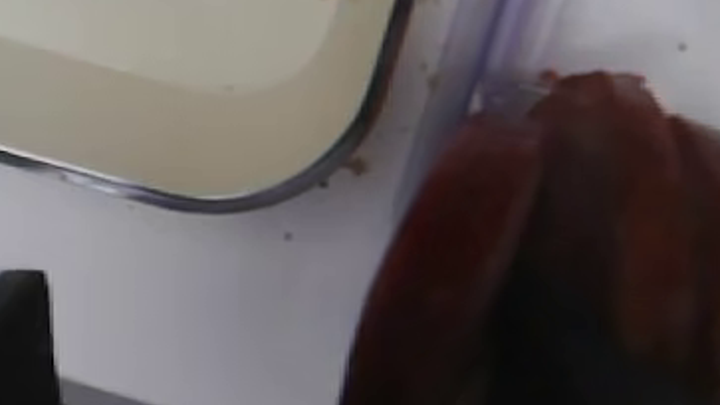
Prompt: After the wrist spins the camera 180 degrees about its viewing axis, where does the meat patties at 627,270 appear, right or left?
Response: left

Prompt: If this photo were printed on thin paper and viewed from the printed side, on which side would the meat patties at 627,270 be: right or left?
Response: right

